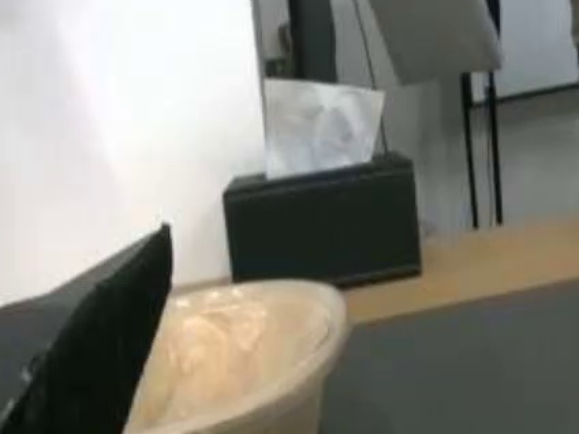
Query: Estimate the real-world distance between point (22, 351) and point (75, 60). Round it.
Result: 79 cm
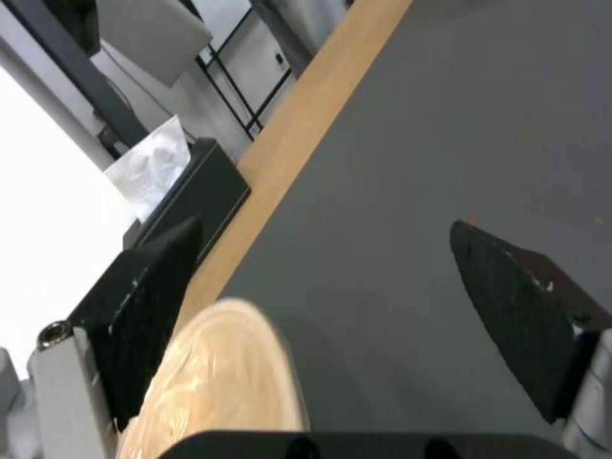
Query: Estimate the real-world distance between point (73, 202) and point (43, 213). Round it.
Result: 5 cm
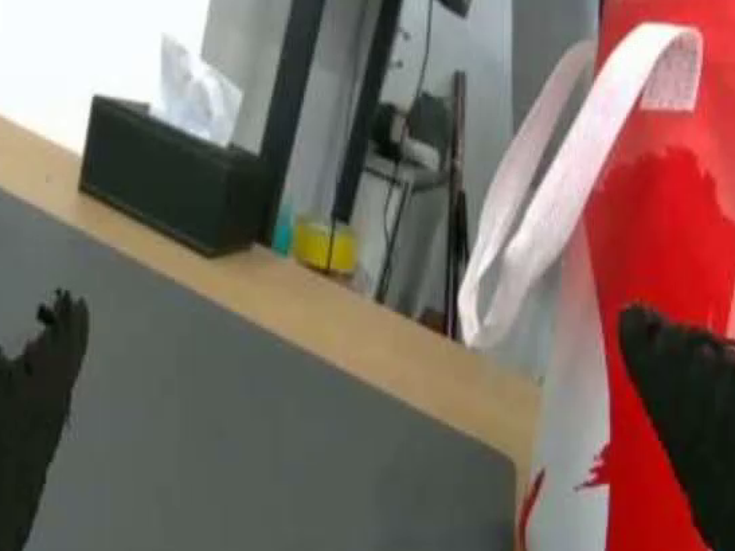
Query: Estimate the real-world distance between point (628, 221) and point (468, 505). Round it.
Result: 28 cm
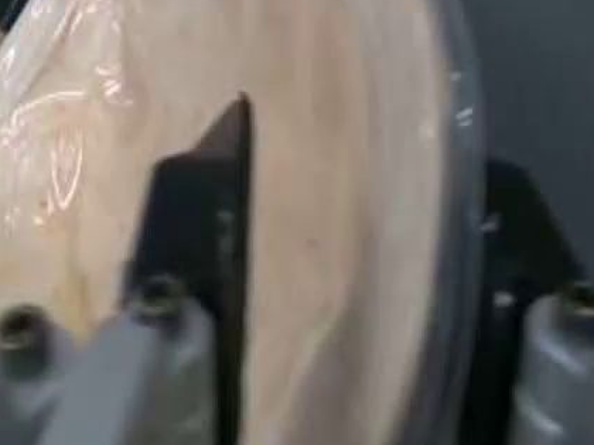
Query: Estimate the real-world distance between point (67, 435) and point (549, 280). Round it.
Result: 6 cm
